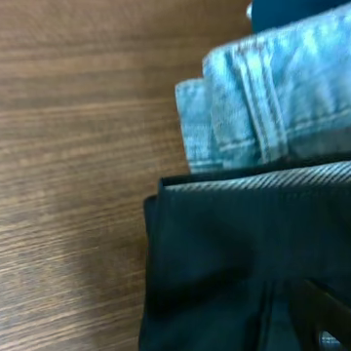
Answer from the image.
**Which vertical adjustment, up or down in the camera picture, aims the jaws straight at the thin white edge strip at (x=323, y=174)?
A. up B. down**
A

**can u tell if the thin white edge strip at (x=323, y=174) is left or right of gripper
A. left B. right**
B

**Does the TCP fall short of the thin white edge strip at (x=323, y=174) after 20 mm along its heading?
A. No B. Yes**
B

